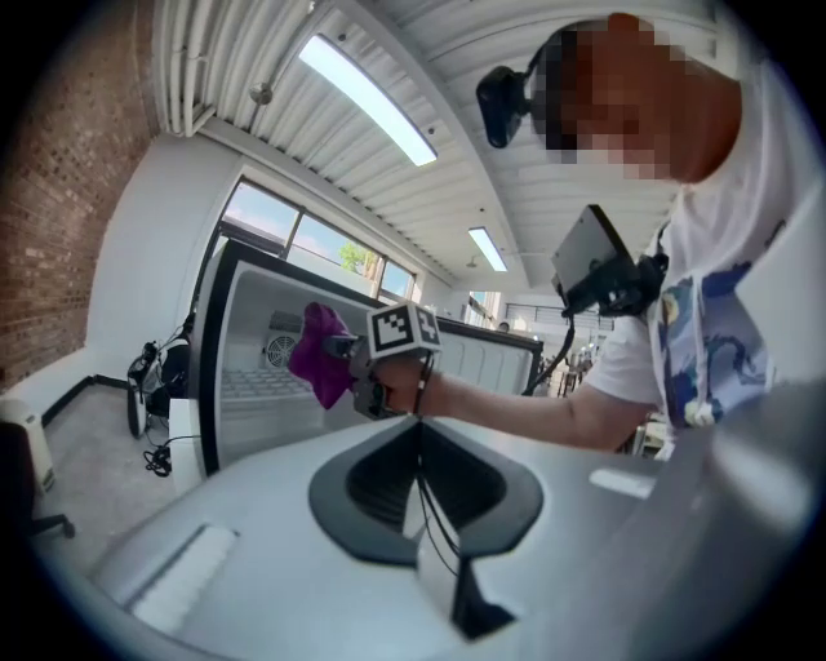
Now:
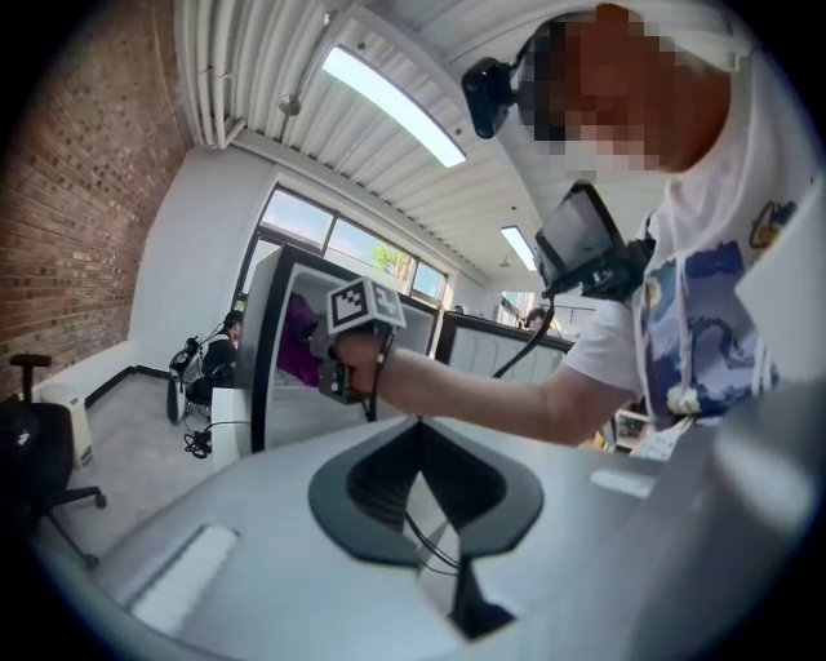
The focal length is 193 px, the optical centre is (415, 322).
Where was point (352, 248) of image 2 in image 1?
[319, 246]
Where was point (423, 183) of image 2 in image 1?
[393, 181]
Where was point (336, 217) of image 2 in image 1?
[302, 213]
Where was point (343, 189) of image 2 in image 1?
[311, 184]
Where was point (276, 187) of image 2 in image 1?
[241, 180]
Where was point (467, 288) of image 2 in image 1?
[435, 288]
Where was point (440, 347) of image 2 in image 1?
hidden
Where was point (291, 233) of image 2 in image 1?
[254, 228]
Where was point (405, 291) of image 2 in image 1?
[373, 290]
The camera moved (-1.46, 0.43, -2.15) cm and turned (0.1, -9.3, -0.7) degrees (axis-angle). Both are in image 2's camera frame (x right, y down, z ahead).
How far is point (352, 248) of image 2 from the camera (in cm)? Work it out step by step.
Same point in image 1: (319, 246)
Lens distortion: too large to triangulate
Depth ≈ 271.1 cm
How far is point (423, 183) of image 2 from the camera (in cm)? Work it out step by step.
Same point in image 1: (393, 181)
Lens distortion: too large to triangulate
Depth ≈ 195.7 cm
